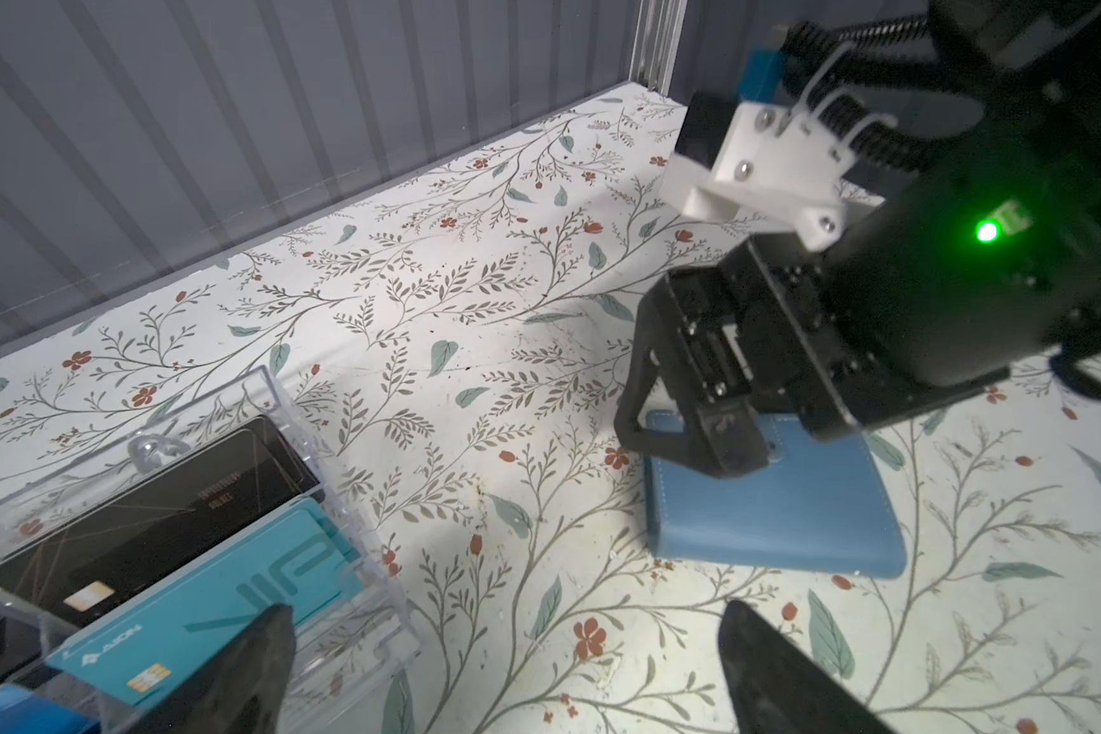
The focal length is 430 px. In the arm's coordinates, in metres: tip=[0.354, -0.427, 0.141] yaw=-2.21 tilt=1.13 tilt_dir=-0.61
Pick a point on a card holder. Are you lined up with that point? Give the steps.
Card holder: at (777, 515)
Spot straight below the gripper: (515, 685)
Gap right in the picture ~ 0.121 m
Gap up in the picture ~ 0.056 m
Picture right, in the arm's axes = (cos(yaw), sin(yaw)) = (cos(-2.21), sin(-2.21)) = (-0.597, -0.803)
Picture up, in the arm's axes = (-sin(yaw), cos(yaw)) = (0.803, -0.597)
Move = gap right * picture right + gap up * picture up = 0.121 * (-0.597, -0.803) + 0.056 * (0.803, -0.597) = (-0.027, -0.131) m
New position = tip + move = (0.354, -0.427) + (-0.027, -0.131) = (0.327, -0.558) m
Length of the move = sqrt((-0.027)**2 + (-0.131)**2) = 0.134 m
Lined up (within 0.02 m)? 0.134 >= 0.02, so no
